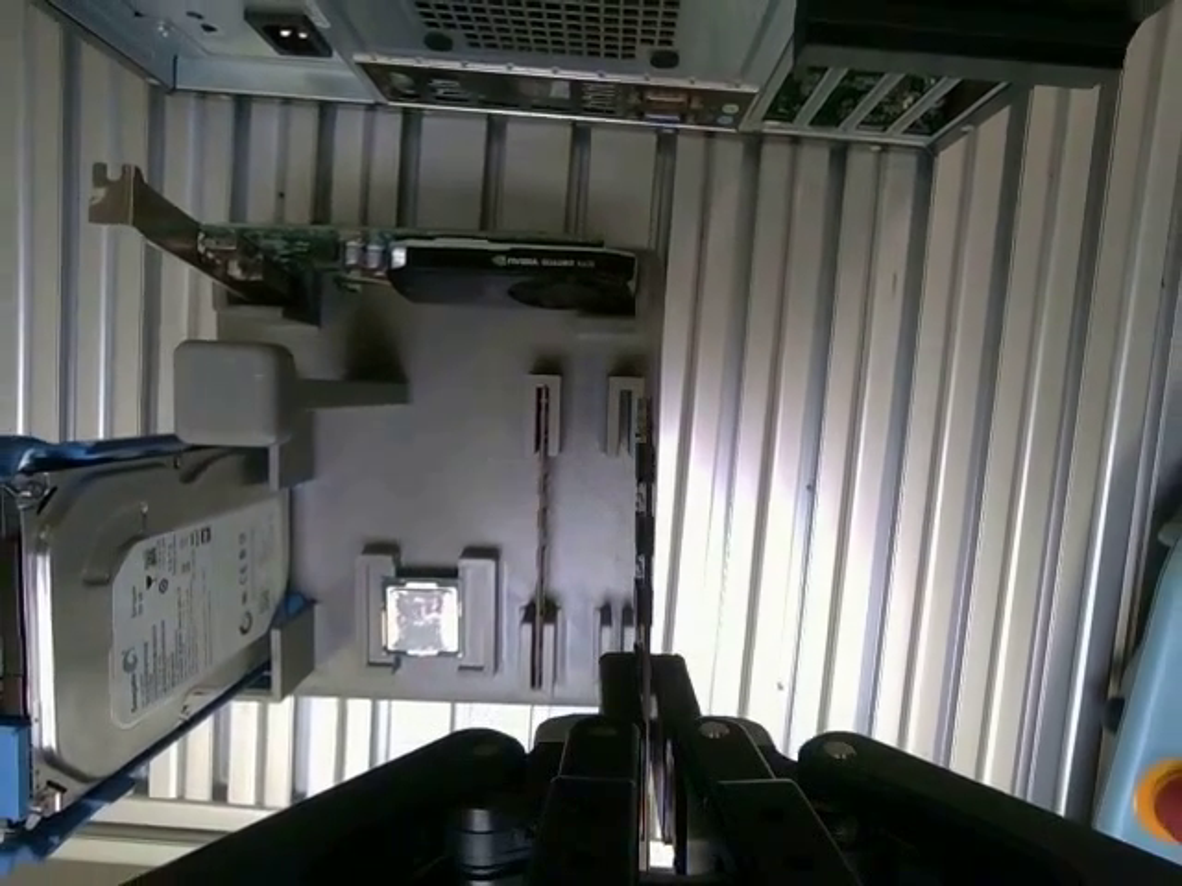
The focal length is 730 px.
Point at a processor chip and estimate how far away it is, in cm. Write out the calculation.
Position in the image: (420, 615)
Edge pixels: (422, 578), (422, 656)
Size in the image = 656 - 578 = 78 px
Physical size: about 3.6 cm
Distance = focal length * physical size / size in the image = 730 * 3.6 / 78 = 33.7 cm
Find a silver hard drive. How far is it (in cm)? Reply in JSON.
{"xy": [157, 619], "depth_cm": 24.3}
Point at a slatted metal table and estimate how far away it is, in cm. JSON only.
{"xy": [832, 464], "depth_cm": 34.3}
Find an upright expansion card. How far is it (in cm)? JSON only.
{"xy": [427, 259], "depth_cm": 25.7}
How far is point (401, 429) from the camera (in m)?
0.335
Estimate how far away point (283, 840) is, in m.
0.089
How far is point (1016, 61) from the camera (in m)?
0.200
